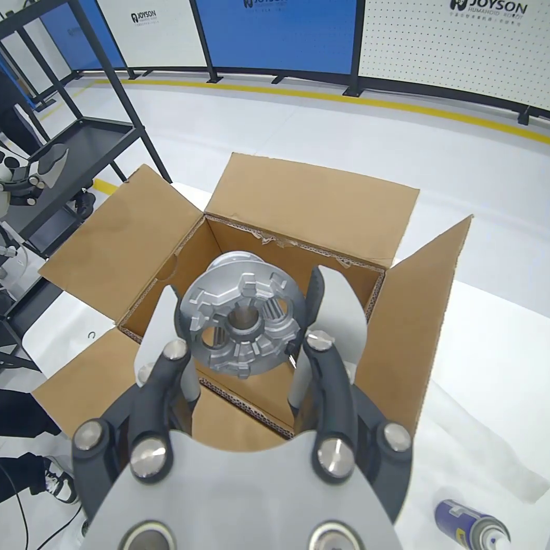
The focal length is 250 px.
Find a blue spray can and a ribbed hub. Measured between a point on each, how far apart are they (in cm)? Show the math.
Blue spray can: at (470, 525), depth ≈ 24.2 cm
Ribbed hub: at (240, 323), depth ≈ 10.9 cm
Gap in the image plane ≈ 34.3 cm
Depth gap = 24.2 − 10.9 = 13.3 cm
Distance = √(gap in the image plane² + depth gap²) = √(34.3² + 13.3²) = 36.8 cm
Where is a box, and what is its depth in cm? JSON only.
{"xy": [324, 208], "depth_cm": 35.6}
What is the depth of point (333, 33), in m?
1.592
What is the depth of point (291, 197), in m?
0.377
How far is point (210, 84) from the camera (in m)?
2.418
